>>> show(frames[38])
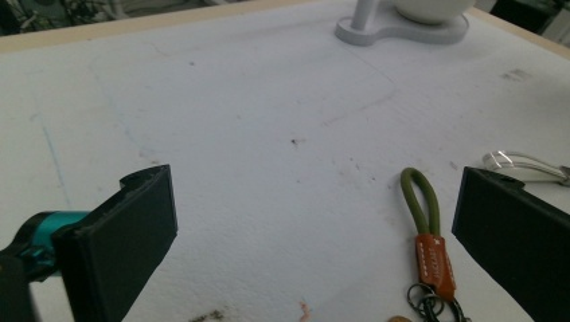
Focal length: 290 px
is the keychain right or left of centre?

Right

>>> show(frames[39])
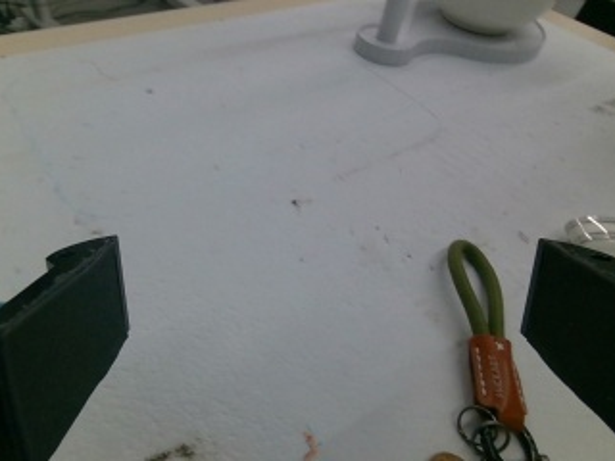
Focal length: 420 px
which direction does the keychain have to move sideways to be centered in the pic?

Left

